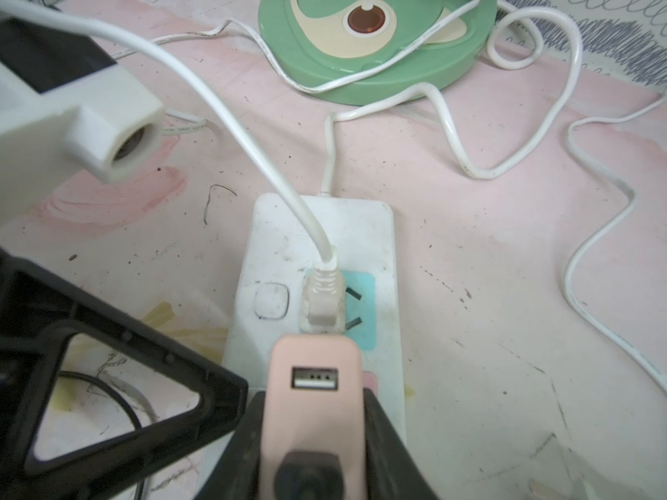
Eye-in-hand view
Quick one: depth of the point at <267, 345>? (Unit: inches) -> 5.1 inches
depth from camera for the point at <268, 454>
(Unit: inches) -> 2.7 inches
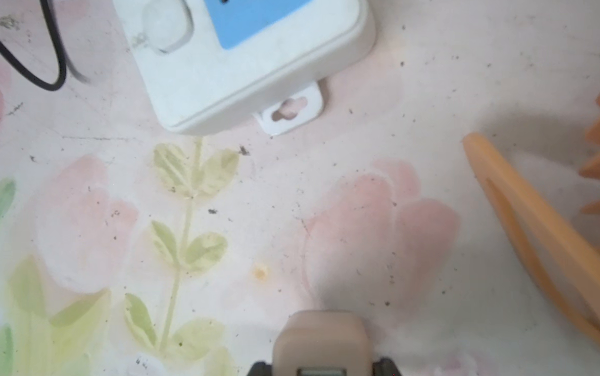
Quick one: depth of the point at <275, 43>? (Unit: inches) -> 4.2 inches
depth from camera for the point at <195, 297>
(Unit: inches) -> 6.1 inches
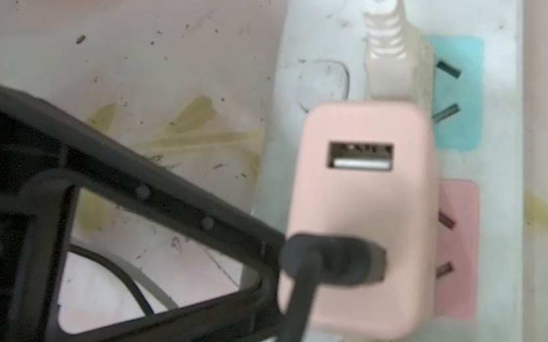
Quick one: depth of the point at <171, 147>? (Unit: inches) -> 7.3 inches
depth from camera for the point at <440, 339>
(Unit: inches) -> 4.4 inches
